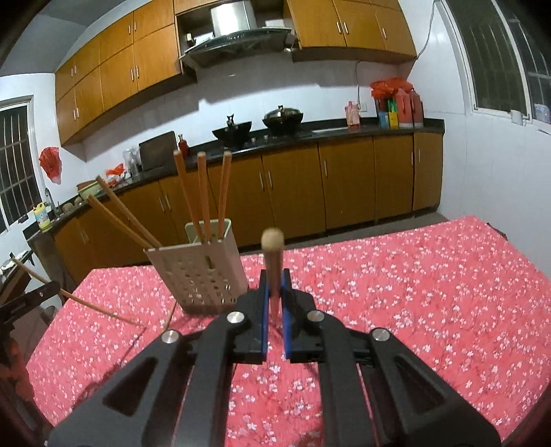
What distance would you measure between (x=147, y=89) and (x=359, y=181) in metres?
1.839

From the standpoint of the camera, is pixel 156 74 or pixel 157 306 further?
pixel 156 74

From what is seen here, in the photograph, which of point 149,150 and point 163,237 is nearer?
point 163,237

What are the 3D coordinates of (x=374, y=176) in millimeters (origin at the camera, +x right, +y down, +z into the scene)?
(733, -350, 1411)

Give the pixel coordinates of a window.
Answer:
(496,58)

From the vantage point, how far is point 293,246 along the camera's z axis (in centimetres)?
160.5

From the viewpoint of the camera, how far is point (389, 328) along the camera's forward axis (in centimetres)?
23.7

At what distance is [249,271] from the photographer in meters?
0.416

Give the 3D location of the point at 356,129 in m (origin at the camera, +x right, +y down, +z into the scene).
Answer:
(0.625, -0.719, 1.408)

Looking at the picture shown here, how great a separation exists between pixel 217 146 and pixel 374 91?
1576mm

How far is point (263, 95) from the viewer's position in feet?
5.316

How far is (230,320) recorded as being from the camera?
76mm

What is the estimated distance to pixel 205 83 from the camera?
1533 millimetres

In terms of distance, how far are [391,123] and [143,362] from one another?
2085mm

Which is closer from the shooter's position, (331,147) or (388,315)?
(388,315)

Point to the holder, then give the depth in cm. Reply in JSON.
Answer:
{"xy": [199, 271], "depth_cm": 27.9}

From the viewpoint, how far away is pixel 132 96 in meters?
1.203

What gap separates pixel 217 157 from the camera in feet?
4.282

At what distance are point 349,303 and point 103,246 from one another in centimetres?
195.7
